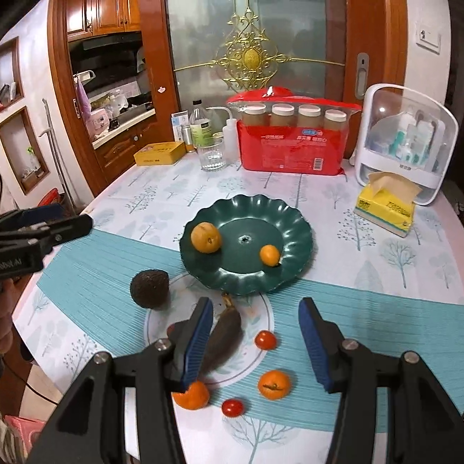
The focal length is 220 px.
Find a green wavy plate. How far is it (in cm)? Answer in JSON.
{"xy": [249, 223], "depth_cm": 44.0}
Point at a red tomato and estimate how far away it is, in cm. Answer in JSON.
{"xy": [231, 408], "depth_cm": 20.4}
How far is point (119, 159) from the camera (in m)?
1.311
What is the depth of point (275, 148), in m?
0.523
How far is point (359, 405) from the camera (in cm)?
4.8
